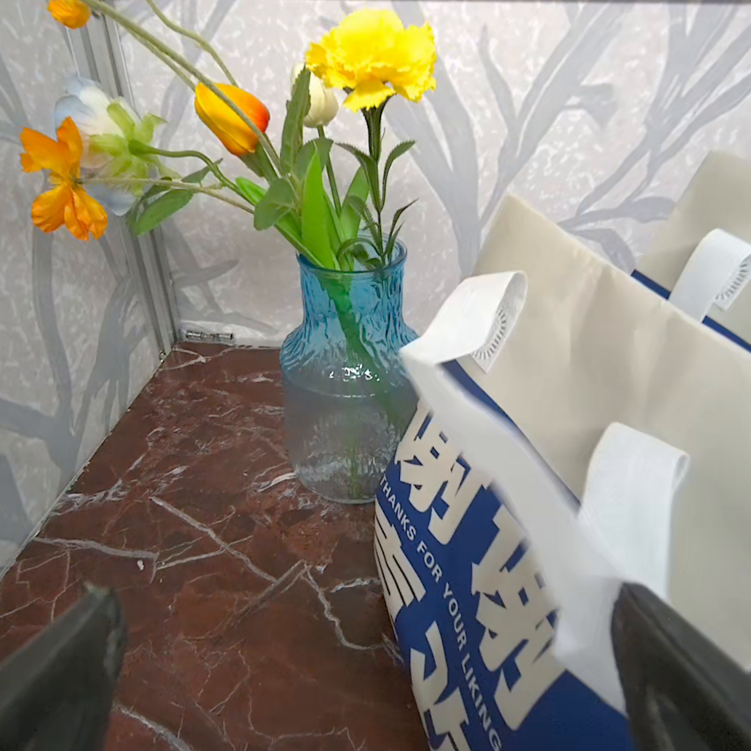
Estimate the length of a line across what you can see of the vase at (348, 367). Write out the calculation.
Real span ≈ 18.7 cm
Edge pixels: (344, 272), (356, 503)
Span in the image = √((356 − 344)² + (503 − 272)²) = 231 px
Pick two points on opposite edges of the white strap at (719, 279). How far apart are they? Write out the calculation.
Real span ≈ 3.2 cm
Edge pixels: (688, 260), (739, 292)
Span in the image = √((739 − 688)² + (292 − 260)²) = 60 px
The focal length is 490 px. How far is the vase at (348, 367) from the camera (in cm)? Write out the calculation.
Depth = focal length × real span / span in the image = 490 × 18.7 / 231 = 39.7 cm
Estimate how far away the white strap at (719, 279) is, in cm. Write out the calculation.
Depth = focal length × real span / span in the image = 490 × 3.2 / 60 = 26.1 cm
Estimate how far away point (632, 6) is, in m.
0.451
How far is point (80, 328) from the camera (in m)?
0.505
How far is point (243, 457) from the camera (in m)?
0.461
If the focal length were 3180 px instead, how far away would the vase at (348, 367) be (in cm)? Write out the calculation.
Depth = focal length × real span / span in the image = 3180 × 18.7 / 231 = 257.4 cm
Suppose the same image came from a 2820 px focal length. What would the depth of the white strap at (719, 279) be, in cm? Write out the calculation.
Depth = focal length × real span / span in the image = 2820 × 3.2 / 60 = 150.4 cm
